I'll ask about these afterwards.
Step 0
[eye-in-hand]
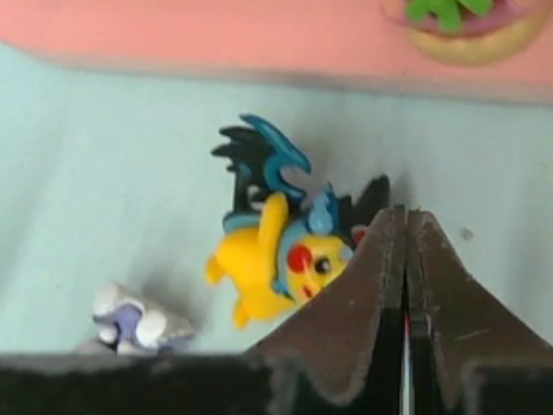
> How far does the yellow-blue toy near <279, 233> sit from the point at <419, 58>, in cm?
7.3
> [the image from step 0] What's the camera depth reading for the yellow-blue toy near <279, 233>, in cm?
24.4
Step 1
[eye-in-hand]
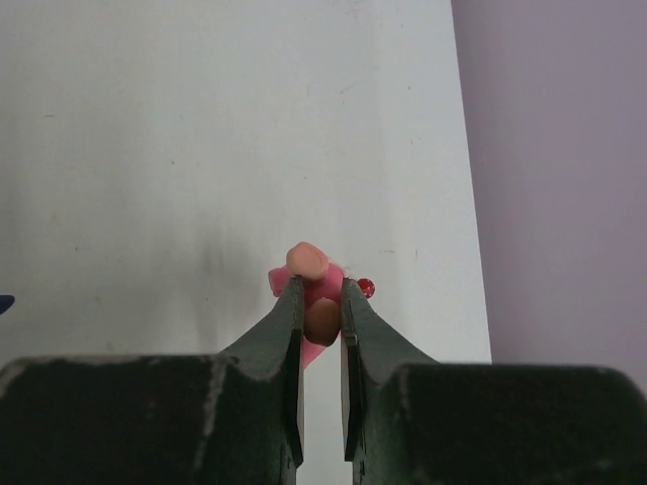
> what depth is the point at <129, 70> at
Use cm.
18.0
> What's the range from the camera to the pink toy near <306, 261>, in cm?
14.7
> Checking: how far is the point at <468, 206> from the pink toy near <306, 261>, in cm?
38.3
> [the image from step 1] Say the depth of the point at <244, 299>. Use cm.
21.4
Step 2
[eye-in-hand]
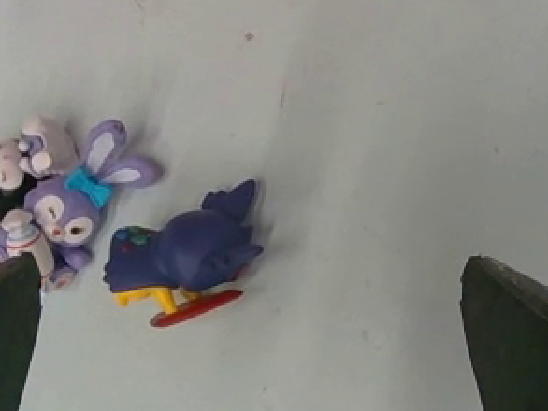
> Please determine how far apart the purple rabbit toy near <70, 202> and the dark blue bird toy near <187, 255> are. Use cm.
7.6
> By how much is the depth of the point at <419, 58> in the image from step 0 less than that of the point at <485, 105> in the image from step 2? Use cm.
4.0
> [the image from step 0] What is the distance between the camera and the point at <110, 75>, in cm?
32.7
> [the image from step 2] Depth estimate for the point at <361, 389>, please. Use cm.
28.8
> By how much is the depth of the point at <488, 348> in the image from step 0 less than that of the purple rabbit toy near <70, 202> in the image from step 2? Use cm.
25.6
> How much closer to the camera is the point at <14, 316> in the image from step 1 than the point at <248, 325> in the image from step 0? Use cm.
13.7
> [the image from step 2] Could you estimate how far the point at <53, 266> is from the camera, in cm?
34.3
